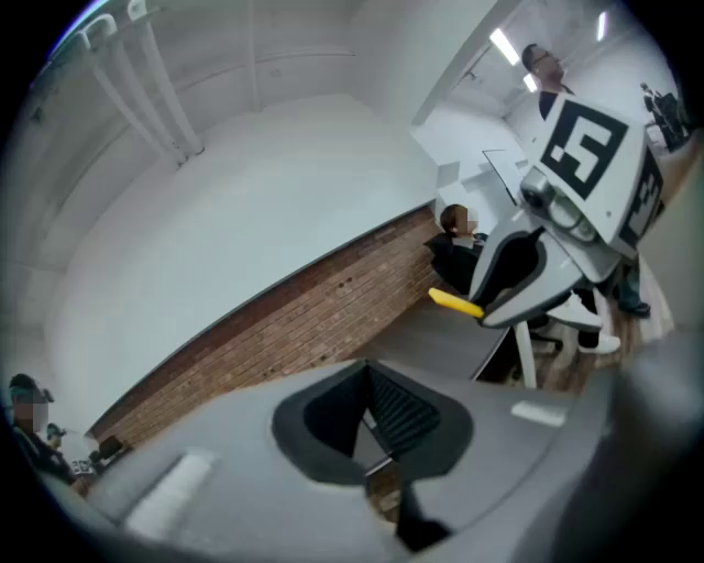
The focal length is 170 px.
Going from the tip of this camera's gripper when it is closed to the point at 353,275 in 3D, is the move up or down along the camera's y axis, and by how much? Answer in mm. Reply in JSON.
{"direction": "up", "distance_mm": 74}

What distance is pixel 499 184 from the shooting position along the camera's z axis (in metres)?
1.710

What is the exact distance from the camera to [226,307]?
0.830 metres

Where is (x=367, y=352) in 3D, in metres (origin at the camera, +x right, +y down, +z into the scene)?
(0.062, 0.465, 0.987)

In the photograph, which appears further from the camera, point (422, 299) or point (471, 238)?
point (422, 299)

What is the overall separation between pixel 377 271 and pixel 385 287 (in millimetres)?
138

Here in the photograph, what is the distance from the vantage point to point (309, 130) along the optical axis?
1.093 m

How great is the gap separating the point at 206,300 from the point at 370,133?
1836 millimetres

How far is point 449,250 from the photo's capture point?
42.94 inches

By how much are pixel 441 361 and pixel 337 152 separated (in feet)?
4.973

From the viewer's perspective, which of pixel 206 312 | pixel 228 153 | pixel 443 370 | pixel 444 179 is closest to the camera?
pixel 443 370

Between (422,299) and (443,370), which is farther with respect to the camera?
(422,299)

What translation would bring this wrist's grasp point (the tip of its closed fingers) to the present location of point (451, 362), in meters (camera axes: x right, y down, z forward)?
(0.343, 0.263, 0.427)

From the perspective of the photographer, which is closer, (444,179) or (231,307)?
(231,307)

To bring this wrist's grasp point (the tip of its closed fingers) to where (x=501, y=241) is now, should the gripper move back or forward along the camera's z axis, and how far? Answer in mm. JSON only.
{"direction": "forward", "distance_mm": 31}

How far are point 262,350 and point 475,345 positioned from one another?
1190 mm

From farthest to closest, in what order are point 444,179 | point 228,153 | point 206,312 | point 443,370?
point 444,179 > point 228,153 > point 206,312 > point 443,370

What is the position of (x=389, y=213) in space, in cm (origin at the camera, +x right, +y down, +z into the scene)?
(23.6, -47.8, 117.3)

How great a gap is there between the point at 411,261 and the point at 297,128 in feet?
4.926

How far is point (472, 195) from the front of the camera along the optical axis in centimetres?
144.8

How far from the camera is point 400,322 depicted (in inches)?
43.49

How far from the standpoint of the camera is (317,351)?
1.058 m

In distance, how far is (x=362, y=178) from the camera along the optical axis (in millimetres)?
1146

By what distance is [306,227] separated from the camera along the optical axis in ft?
3.295

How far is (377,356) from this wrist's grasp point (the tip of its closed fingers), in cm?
86.2

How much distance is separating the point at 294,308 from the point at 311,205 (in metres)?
0.700

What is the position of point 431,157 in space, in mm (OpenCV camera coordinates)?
(607, -995, 1127)
